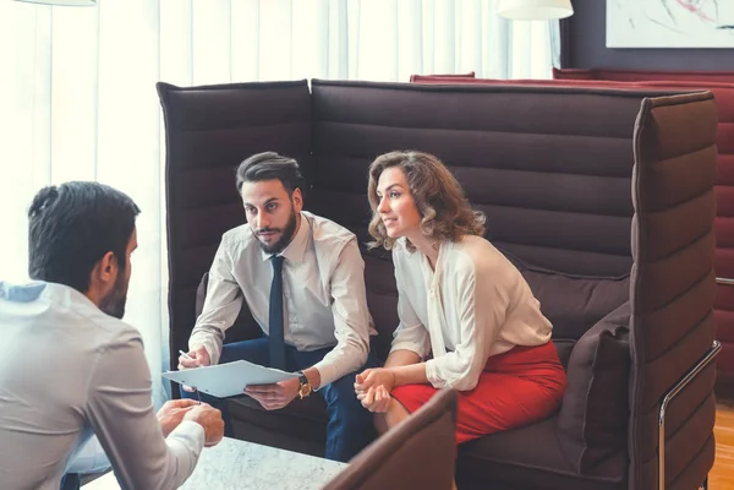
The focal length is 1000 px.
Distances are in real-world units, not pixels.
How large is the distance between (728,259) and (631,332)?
1.56 m

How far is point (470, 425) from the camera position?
2715mm

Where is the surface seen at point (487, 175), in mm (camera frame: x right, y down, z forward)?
(391, -224, 3238)

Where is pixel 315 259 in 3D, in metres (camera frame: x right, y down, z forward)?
(-0.16, 0.04, 3.06)

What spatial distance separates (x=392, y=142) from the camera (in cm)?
340

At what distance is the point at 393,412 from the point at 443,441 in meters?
1.83

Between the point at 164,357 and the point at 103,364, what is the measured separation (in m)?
2.04

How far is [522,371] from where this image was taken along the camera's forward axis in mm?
2812

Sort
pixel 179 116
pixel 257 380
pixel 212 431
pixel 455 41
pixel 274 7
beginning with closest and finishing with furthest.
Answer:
1. pixel 212 431
2. pixel 257 380
3. pixel 179 116
4. pixel 274 7
5. pixel 455 41

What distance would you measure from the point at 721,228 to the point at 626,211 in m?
1.08

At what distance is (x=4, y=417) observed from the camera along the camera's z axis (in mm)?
1685

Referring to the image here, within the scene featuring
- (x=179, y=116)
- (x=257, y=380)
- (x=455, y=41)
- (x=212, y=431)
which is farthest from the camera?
(x=455, y=41)

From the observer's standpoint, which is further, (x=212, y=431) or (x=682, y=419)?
(x=682, y=419)

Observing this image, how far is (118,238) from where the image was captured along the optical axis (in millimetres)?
1826

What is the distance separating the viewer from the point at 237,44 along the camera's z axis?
3.99 metres

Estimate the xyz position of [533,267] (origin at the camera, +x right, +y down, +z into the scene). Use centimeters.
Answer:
(54, 7, 321)

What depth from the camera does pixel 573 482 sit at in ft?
8.61

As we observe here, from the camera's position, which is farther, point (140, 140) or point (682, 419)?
point (140, 140)

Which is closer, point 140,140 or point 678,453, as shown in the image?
point 678,453

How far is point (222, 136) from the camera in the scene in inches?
128

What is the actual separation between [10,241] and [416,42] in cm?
255

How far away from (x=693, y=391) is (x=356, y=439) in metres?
0.99

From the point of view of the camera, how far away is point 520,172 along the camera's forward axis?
3.19 m
